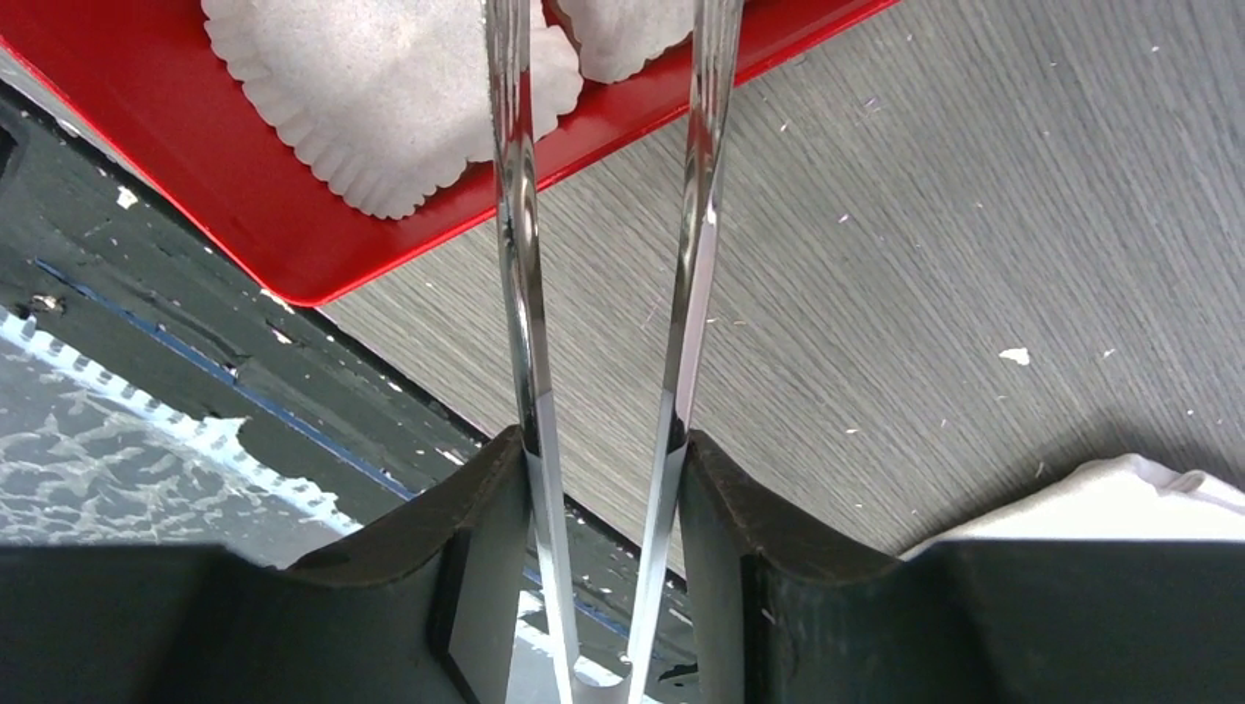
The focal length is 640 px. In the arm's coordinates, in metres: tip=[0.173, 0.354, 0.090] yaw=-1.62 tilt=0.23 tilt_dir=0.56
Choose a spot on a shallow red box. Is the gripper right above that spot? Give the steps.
Shallow red box: pixel (118, 52)
Going straight down, the gripper lands at: (636, 263)
Gap right in the picture ≈ -0.112 m
Gap up in the picture ≈ 0.073 m
Picture right, in the arm's axes = (cos(yaw), sin(yaw)) = (cos(-1.62), sin(-1.62)) = (-0.049, -0.999)
Picture up, in the arm's axes = (-sin(yaw), cos(yaw)) = (0.999, -0.049)
Move = gap right · picture right + gap up · picture up = -0.112 · (-0.049, -0.999) + 0.073 · (0.999, -0.049) = (0.078, 0.108) m
Goal = tip + move = (0.173, 0.354) + (0.078, 0.108) = (0.251, 0.462) m
Length of the move = √(0.078² + 0.108²) = 0.133 m
Lined up (within 0.02 m)? 0.133 ≥ 0.02, so no
